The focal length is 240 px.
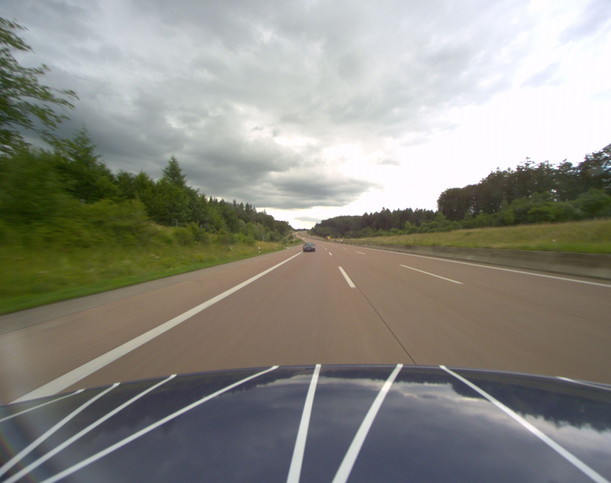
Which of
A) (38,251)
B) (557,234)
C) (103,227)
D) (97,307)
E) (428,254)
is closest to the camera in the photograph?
(97,307)

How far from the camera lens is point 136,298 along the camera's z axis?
26.4 ft

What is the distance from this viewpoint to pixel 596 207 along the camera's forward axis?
111 ft

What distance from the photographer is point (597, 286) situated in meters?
7.00

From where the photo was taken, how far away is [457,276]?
9.72m

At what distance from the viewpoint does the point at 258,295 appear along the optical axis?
25.0 feet

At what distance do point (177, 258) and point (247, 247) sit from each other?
19.8 meters

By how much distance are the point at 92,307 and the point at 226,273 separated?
6916mm

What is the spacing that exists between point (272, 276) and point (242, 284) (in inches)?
76.2

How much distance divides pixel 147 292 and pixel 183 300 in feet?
8.48

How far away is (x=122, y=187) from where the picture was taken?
33.6 meters

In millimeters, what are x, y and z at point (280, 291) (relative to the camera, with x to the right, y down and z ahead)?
(-793, 1673, 8037)

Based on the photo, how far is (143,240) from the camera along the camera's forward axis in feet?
60.1

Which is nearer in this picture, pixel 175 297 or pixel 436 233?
pixel 175 297

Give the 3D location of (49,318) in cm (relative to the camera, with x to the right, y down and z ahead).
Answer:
(-609, 184, 612)

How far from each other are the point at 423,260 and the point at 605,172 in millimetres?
102735

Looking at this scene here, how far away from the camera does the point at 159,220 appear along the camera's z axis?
3440cm

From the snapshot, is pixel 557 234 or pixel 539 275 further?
pixel 557 234

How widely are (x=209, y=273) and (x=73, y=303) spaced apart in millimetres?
6351

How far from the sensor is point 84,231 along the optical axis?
558 inches

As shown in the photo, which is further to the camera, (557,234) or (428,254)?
(557,234)

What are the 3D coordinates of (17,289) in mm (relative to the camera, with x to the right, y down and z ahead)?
(-9622, 1624, 8678)

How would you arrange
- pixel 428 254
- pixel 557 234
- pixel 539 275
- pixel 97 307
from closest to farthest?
pixel 97 307 < pixel 539 275 < pixel 428 254 < pixel 557 234
